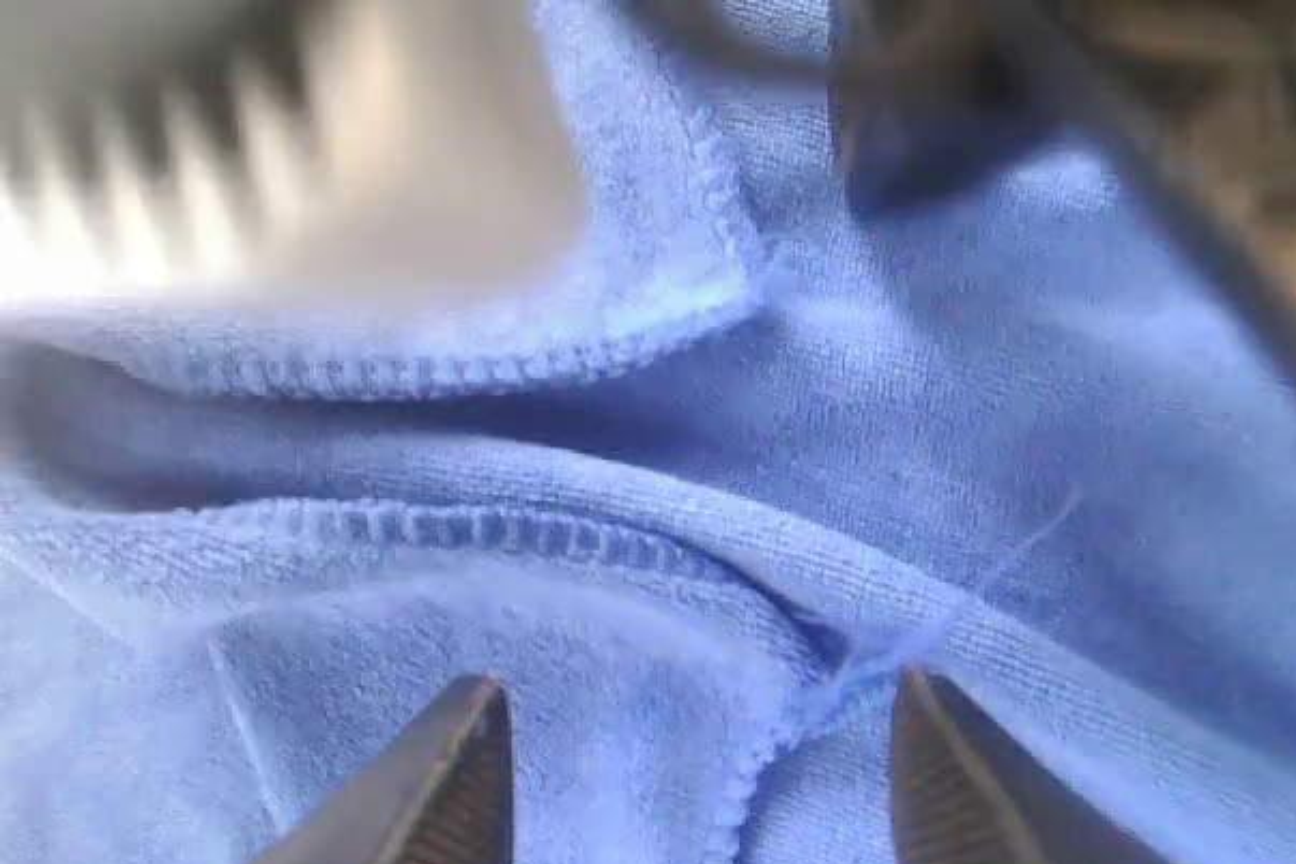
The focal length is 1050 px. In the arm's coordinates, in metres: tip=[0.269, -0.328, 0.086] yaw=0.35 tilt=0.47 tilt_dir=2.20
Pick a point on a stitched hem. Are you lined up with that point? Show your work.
Stitched hem: at (740, 796)
Going straight down, the gripper lands at: (736, 694)
Gap right in the image ≈ 0.000 m
Gap up in the image ≈ -0.016 m
Image right, in the arm's axes = (cos(yaw), sin(yaw)) = (cos(0.35), sin(0.35)) = (0.939, 0.343)
Image up, in the arm's axes = (-sin(yaw), cos(yaw)) = (-0.343, 0.939)
Move = gap right × image right + gap up × image up = 0.000 × (0.939, 0.343) + (-0.016) × (-0.343, 0.939) = (0.005, -0.015) m
Goal = tip + move = (0.269, -0.328) + (0.005, -0.015) = (0.274, -0.343) m
Distance to move = √(0.005² + (-0.015)²) = 0.016 m
Lined up (within 0.02 m)? 0.016 < 0.02, so yes
